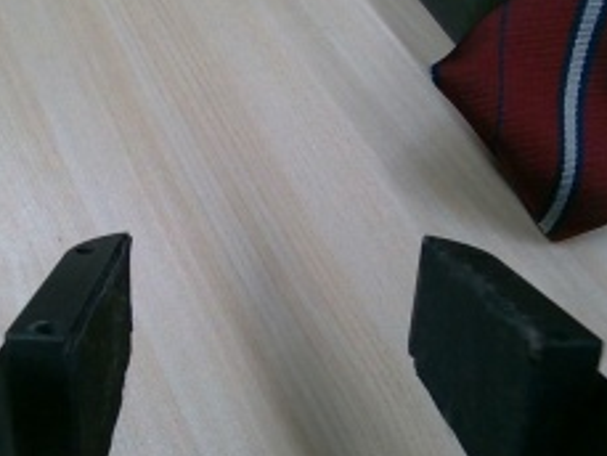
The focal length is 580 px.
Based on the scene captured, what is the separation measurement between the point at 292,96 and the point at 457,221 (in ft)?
0.202

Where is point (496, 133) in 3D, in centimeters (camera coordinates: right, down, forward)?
(4.6, -2.3, 15.0)

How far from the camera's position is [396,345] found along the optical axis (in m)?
0.161

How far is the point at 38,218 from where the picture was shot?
0.170 m

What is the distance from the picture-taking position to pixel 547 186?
0.156 meters

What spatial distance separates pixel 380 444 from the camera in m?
0.154

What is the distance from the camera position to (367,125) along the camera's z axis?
0.179 metres

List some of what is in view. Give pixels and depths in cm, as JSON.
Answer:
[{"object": "table", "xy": [253, 144], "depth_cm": 17.7}]

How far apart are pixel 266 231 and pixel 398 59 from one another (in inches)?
2.70

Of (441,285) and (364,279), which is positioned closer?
(441,285)

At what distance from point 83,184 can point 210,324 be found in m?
0.060

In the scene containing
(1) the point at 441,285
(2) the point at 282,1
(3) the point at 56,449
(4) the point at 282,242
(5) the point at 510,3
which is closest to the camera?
(3) the point at 56,449

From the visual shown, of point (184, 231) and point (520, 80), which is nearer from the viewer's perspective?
point (520, 80)

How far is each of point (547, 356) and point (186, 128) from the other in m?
0.133

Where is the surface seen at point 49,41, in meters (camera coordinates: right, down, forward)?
(-0.087, -0.065, 0.188)

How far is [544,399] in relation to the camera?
0.246 feet

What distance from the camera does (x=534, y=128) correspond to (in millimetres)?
151

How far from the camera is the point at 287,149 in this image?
0.581 ft
